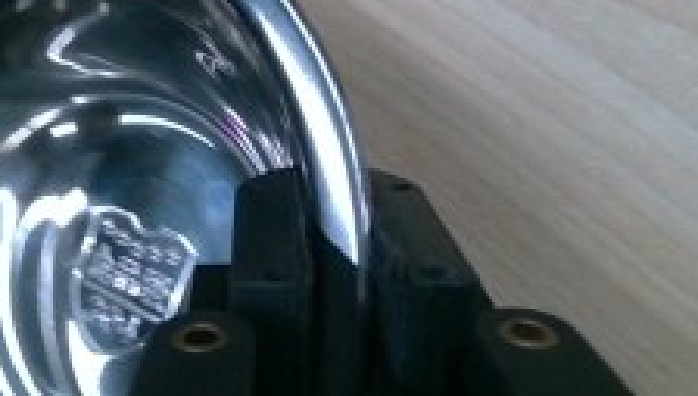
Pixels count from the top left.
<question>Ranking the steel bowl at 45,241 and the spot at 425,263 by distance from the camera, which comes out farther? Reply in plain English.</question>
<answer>Checking the steel bowl at 45,241 against the spot at 425,263, the farther from the camera turns out to be the steel bowl at 45,241.</answer>
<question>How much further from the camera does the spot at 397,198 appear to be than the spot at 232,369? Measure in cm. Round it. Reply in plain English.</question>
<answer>The distance from the camera to the spot at 397,198 exceeds that to the spot at 232,369 by 3 cm.</answer>
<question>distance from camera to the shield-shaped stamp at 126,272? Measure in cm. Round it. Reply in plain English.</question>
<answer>From where the picture was taken, the shield-shaped stamp at 126,272 is about 16 cm away.</answer>
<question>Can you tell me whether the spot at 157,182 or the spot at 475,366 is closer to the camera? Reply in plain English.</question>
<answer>Between the spot at 157,182 and the spot at 475,366, the one that comes first in depth is the spot at 475,366.</answer>
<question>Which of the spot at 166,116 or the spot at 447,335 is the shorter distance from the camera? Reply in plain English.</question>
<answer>From the camera's viewpoint, the closer of the spot at 166,116 and the spot at 447,335 is the spot at 447,335.</answer>
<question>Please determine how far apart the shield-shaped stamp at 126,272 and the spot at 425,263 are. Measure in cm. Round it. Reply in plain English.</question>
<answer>The shield-shaped stamp at 126,272 and the spot at 425,263 are 10 cm apart.</answer>
